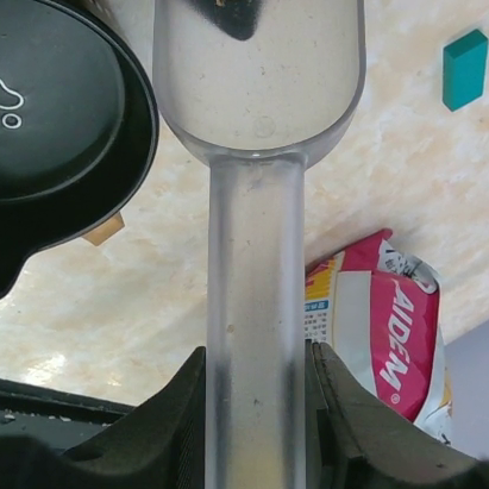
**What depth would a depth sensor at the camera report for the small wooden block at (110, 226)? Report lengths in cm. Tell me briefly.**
Looking through the camera, the small wooden block at (110, 226) is about 27.2 centimetres away.

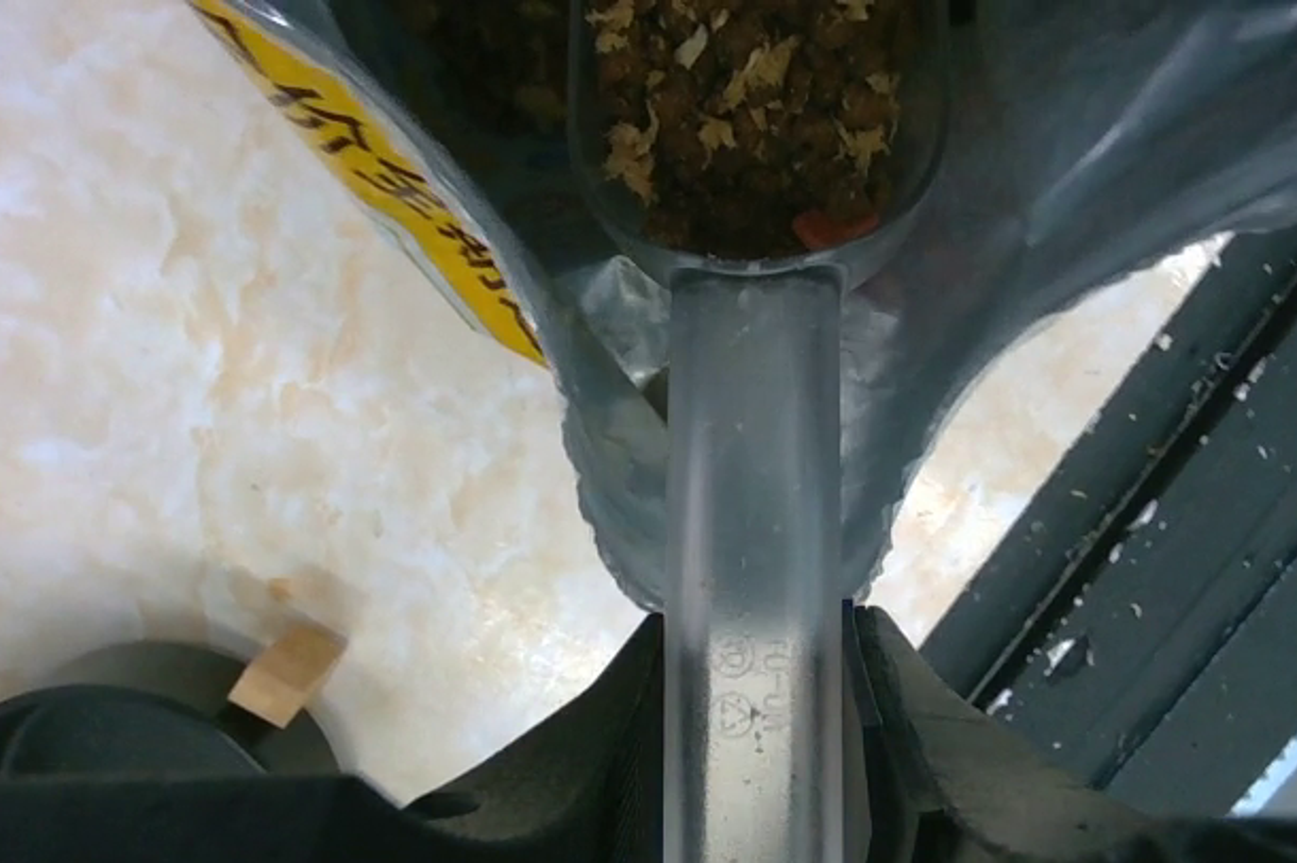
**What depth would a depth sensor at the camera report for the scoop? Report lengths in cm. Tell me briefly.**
Looking through the camera, the scoop is about 11.7 centimetres away.

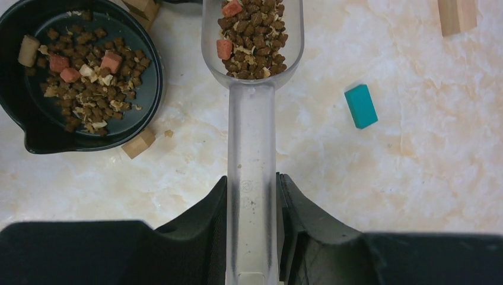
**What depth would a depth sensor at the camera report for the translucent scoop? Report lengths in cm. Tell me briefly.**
Looking through the camera, the translucent scoop is about 11.7 centimetres away.

